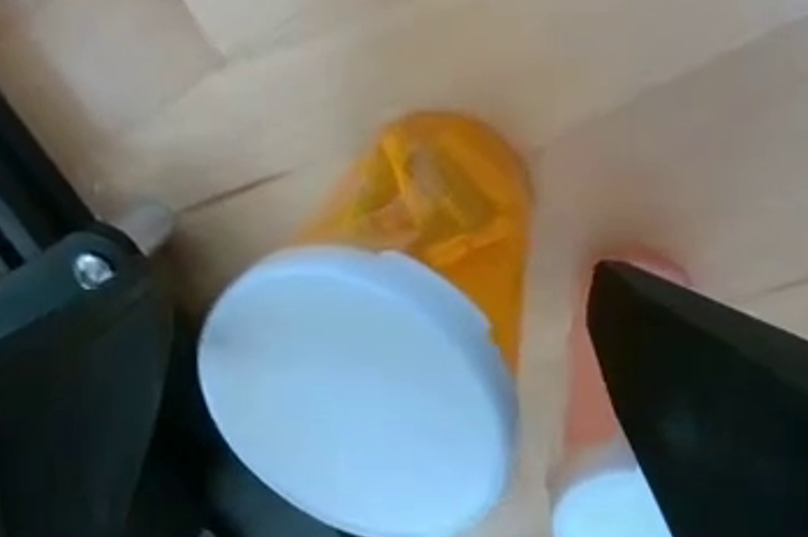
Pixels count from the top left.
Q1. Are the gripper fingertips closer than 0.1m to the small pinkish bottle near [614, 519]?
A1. yep

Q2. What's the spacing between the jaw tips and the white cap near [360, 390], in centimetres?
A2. That's about 1.5cm.

